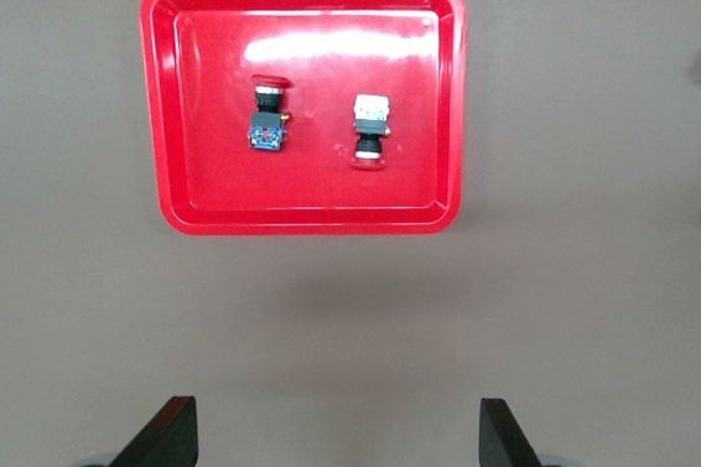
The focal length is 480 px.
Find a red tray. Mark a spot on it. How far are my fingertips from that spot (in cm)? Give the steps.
Where the fingertips would meet: pixel (340, 408), depth ≈ 16.4 cm
Red tray: pixel (218, 198), depth ≈ 55.4 cm
Forward = object depth - fingertip depth = 55.4 - 16.4 = 39.0 cm
Right of the fingertips ≈ -16.5 cm
Down from the fingertips ≈ -9.5 cm
Distance = √(forward² + right² + down²) = √(39.0² + (-16.5)² + (-9.5)²) = 43.4 cm
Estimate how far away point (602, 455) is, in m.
0.635
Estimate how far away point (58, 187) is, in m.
0.549
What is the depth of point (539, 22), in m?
0.511
